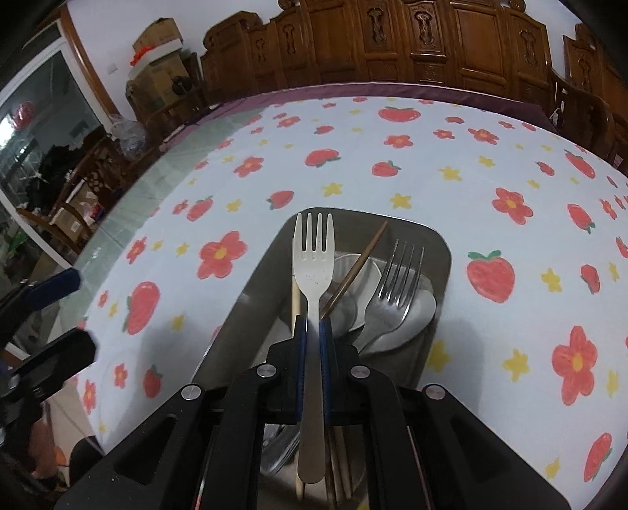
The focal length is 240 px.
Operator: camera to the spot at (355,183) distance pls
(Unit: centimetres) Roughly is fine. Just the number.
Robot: 27
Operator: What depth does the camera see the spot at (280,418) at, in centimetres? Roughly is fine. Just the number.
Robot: 6
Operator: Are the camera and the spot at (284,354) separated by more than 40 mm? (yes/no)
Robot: Yes
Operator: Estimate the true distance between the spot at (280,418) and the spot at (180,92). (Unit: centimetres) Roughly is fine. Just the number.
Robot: 188
